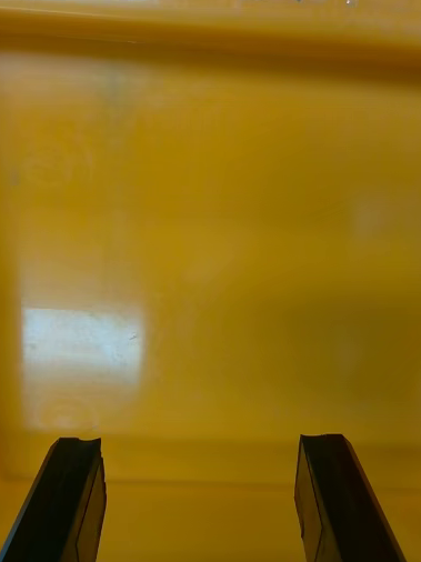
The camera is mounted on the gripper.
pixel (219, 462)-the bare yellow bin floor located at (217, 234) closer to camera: the bare yellow bin floor located at (217, 234)
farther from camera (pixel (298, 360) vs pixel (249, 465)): pixel (249, 465)
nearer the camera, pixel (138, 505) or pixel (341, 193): pixel (341, 193)
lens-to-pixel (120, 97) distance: 18.5 centimeters
